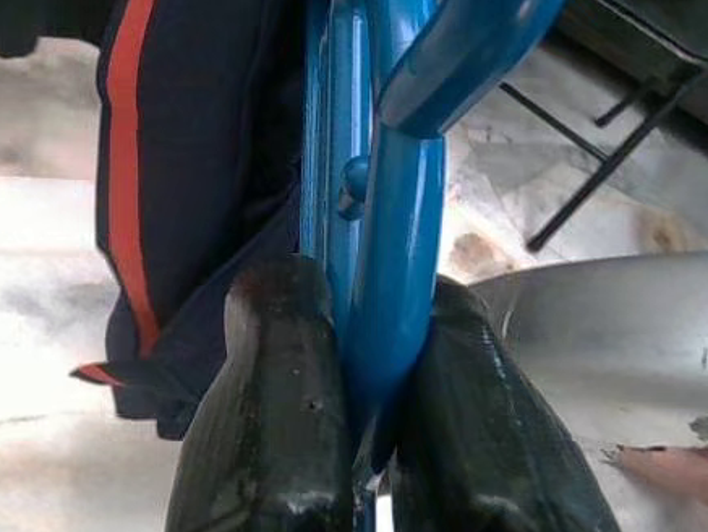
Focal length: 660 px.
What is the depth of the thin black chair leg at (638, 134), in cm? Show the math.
Physical size ≈ 41.4 cm
Edges: (529, 249), (698, 72)
Size in pixels = sqrt((698 - 529)^2 + (249 - 72)^2) = 245 px
Distance = focal length * physical size / size in pixels = 660 * 41.4 / 245 = 111.5 cm
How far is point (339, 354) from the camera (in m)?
0.071
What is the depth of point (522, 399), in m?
0.063
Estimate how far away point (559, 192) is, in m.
1.350
